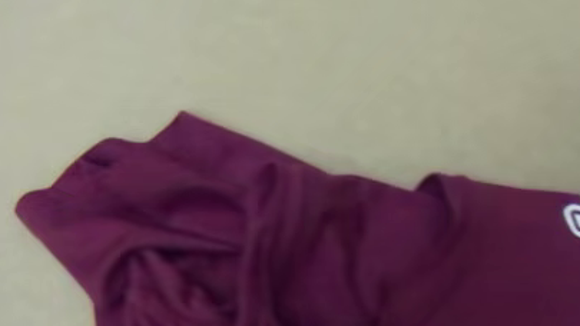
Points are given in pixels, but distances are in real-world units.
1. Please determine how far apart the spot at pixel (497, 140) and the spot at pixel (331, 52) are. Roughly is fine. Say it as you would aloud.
four inches
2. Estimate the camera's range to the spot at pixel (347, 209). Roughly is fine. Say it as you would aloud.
nine inches
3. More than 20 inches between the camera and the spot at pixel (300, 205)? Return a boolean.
false
